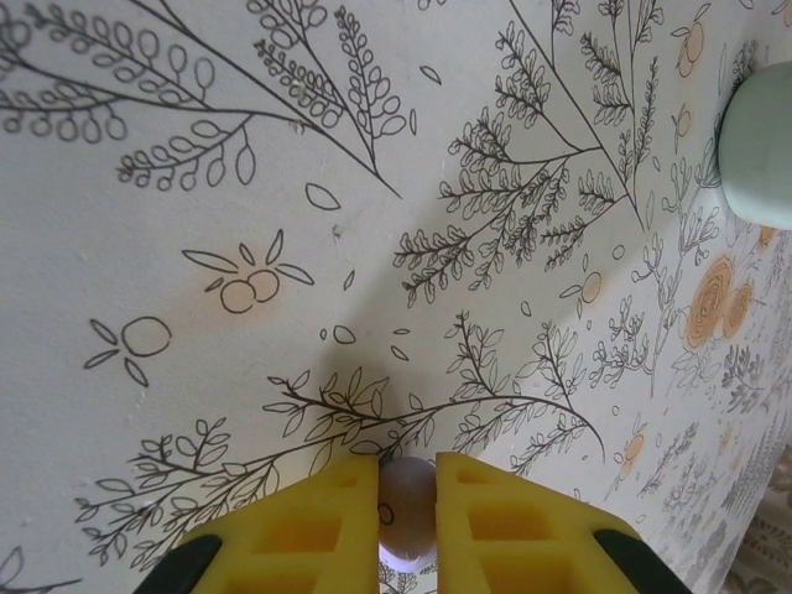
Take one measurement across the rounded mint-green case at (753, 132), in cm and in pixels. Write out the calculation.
True span ≈ 4.8 cm
Opposite edges: (753, 72), (753, 222)
Span in the image = 222 - 72 = 150 px
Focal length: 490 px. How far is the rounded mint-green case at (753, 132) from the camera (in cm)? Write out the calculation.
Distance = focal length · true span / span in the image = 490 · 4.8 / 150 = 15.7 cm
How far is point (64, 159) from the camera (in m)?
0.05
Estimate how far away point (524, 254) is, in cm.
10.7
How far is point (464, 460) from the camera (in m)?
0.09
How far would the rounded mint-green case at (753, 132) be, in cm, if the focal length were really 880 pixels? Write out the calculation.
Distance = focal length · true span / span in the image = 880 · 4.8 / 150 = 28.2 cm
